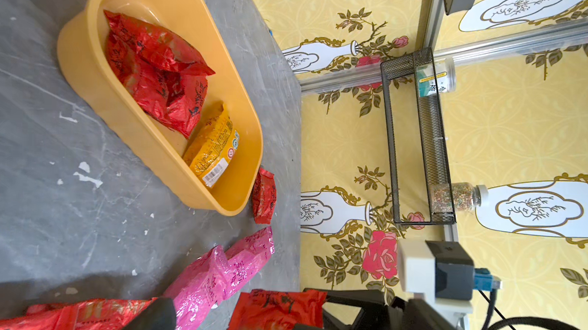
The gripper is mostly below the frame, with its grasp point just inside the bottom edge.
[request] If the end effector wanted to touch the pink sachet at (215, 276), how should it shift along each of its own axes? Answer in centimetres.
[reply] left 8.6cm, down 15.9cm, forward 15.8cm
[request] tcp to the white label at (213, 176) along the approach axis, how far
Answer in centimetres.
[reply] 23.7cm
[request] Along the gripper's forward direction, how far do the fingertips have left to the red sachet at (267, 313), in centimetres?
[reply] 8.8cm
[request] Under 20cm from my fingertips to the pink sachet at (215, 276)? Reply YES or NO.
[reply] NO
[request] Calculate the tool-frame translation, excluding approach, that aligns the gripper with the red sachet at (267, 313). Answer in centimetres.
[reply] left 1.6cm, down 12.6cm
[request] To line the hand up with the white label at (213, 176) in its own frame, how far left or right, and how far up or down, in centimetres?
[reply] left 9.7cm, down 6.9cm
